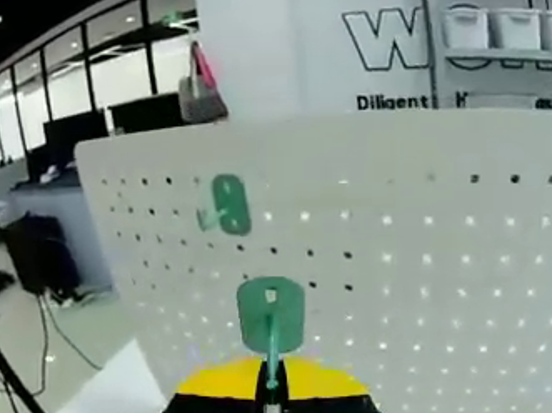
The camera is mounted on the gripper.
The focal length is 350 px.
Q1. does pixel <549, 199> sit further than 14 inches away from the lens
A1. No

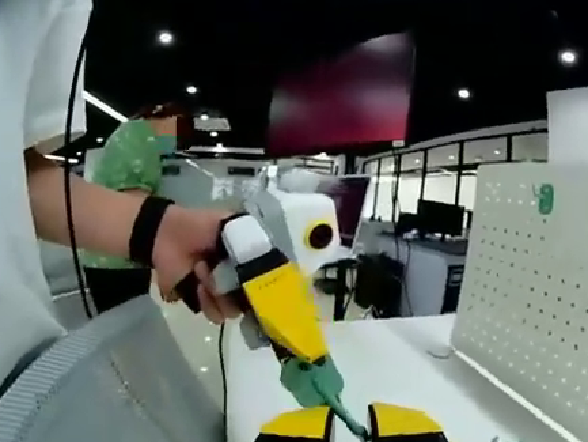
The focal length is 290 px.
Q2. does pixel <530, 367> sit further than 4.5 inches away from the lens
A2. Yes

